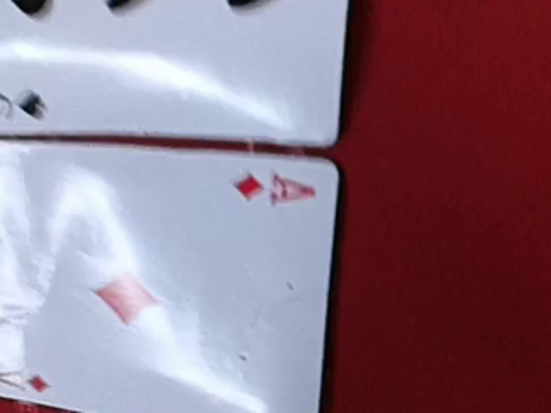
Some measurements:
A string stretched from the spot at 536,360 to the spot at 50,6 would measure 12.9 centimeters.
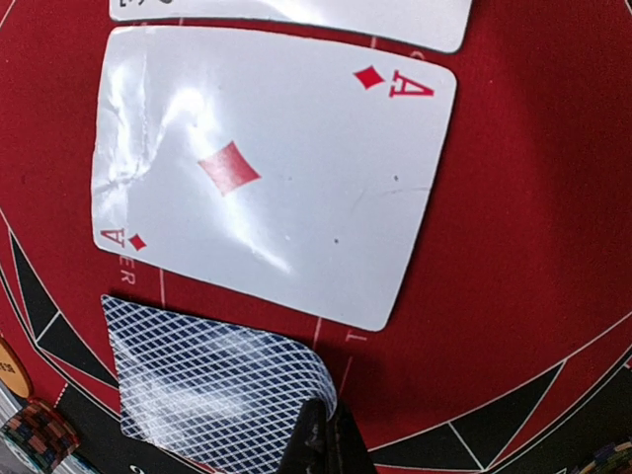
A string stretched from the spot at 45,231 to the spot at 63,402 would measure 10.4 centimeters.
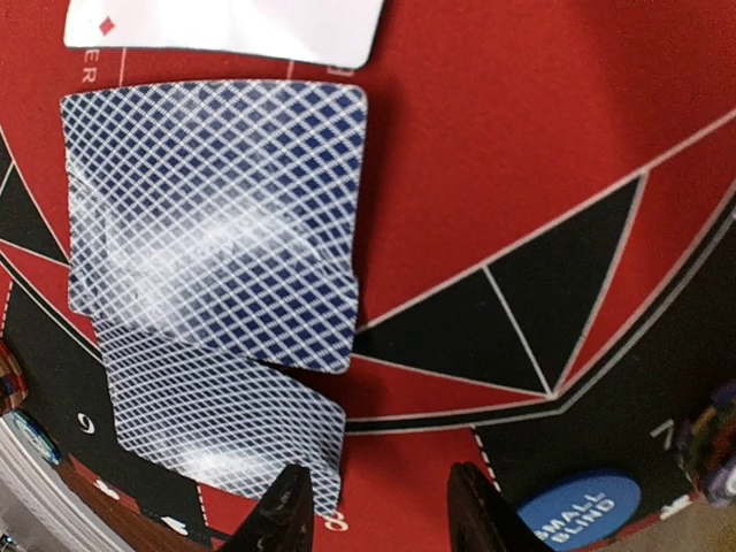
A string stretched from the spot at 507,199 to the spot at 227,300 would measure 6.4 centimeters.
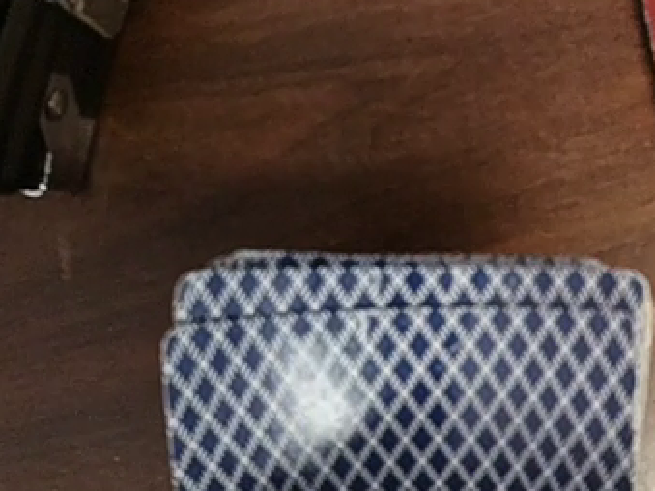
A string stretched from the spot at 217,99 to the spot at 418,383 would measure 7.5 centimeters.
